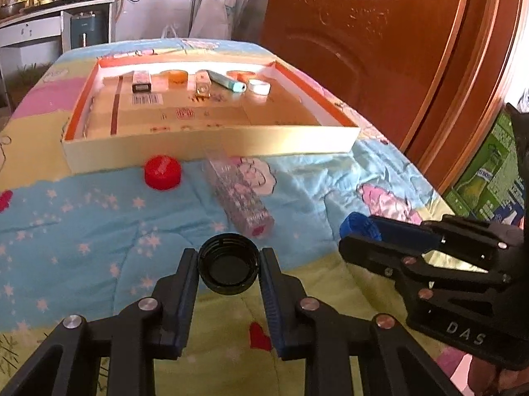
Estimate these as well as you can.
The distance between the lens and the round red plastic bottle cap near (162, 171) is 19 centimeters.
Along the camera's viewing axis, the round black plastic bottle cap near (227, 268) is 12 centimeters out.
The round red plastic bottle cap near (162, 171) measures 3 centimeters across.
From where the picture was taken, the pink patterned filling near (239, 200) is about 17 centimeters away.
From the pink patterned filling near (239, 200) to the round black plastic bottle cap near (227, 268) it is 6 centimeters.
